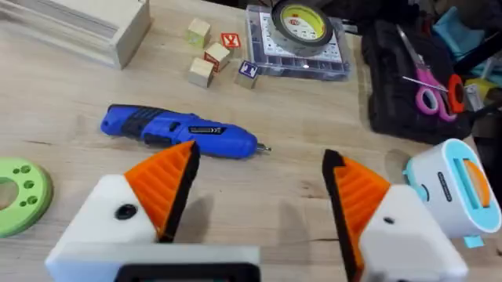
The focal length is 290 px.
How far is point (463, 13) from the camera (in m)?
1.723
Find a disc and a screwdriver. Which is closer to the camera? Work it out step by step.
Disc: at (22, 194), depth ≈ 31.7 cm
Screwdriver: at (180, 130), depth ≈ 37.6 cm
Depths: 31.7 < 37.6
Closer: disc
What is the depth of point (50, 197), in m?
0.336
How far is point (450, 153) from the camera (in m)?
0.412
